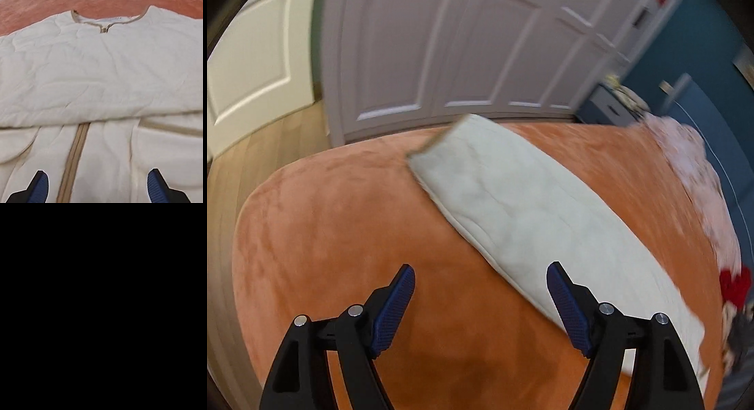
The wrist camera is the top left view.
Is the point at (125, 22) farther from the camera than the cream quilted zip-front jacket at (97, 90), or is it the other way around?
point at (125, 22)

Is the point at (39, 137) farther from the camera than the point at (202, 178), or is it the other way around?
point at (39, 137)

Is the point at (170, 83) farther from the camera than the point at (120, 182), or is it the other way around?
point at (170, 83)

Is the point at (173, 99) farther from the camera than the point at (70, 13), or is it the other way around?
point at (70, 13)

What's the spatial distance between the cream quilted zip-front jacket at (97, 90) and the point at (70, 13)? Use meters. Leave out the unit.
0.271

